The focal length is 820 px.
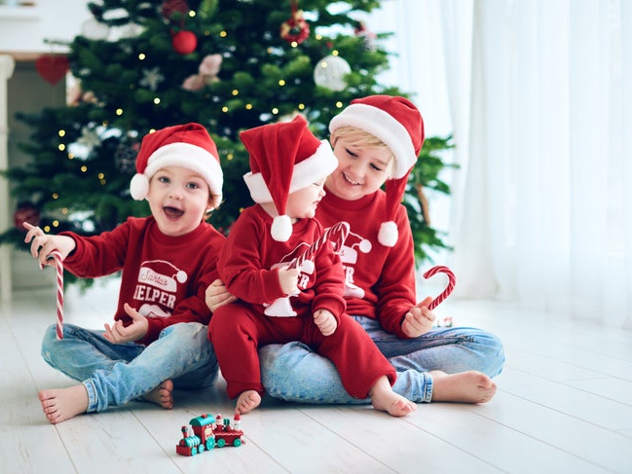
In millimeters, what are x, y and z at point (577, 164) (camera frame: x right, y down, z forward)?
(917, -252, 2893)

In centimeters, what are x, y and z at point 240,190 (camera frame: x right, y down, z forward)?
(-28, -17, 301)

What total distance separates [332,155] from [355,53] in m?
1.45

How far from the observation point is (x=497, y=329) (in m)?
2.77

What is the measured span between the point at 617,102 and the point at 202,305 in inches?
62.9

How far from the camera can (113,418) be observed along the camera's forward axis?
66.6 inches

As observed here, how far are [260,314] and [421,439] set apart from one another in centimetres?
46

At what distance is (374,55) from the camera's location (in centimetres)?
314

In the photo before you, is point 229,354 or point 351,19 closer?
point 229,354

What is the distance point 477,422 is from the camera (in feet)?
5.48

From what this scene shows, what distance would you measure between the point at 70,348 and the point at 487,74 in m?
2.16

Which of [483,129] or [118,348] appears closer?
[118,348]

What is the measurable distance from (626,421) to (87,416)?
110cm

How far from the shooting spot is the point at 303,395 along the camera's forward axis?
1767mm

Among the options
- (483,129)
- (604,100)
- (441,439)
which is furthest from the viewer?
(483,129)

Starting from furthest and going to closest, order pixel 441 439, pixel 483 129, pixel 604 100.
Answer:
pixel 483 129 → pixel 604 100 → pixel 441 439

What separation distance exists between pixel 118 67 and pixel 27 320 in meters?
0.99

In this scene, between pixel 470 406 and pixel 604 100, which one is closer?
pixel 470 406

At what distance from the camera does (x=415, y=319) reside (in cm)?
189

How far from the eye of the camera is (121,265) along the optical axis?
2.01 m

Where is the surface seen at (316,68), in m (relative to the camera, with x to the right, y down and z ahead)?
(0.00, -0.60, 2.93)

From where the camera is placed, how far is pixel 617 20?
8.86 ft

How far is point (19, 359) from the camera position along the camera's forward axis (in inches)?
90.0
